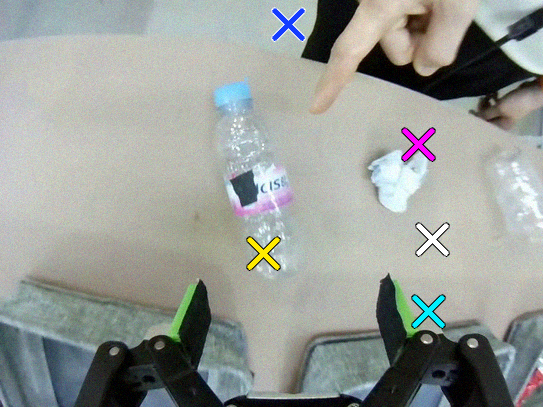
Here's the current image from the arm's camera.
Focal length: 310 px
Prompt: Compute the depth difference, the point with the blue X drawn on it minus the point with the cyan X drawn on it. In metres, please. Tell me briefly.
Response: It's 0.729 m farther away.

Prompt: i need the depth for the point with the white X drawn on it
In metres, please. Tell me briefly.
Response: 0.331 m, roughly.

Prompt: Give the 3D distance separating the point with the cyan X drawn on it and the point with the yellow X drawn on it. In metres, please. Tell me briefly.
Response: That's roughly 0.236 m.

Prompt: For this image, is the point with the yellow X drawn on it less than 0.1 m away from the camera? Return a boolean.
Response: false

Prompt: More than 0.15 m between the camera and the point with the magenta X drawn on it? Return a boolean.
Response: true

